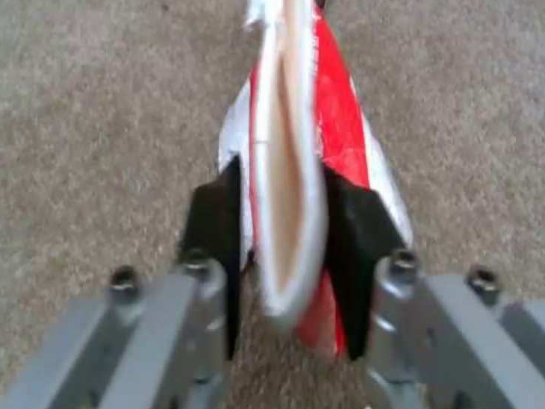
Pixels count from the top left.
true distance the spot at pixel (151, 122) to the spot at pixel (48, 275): 7.7 centimeters
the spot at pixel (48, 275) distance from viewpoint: 14.9 centimeters
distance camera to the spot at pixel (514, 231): 18.0 centimeters
